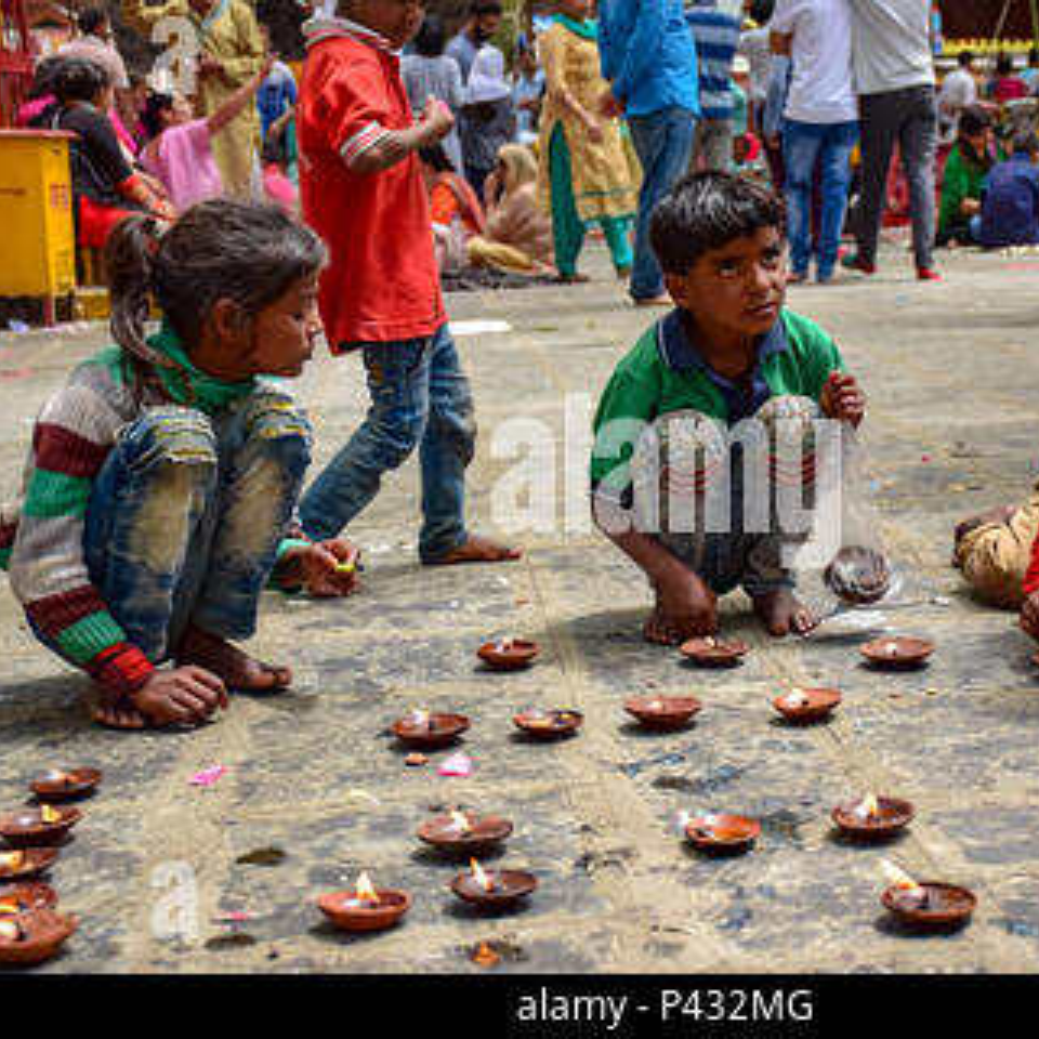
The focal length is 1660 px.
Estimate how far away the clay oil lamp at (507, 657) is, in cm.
322.7
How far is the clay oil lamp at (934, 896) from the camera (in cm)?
202.1
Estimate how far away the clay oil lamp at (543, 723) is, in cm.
280.3
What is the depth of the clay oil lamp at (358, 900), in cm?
205.2
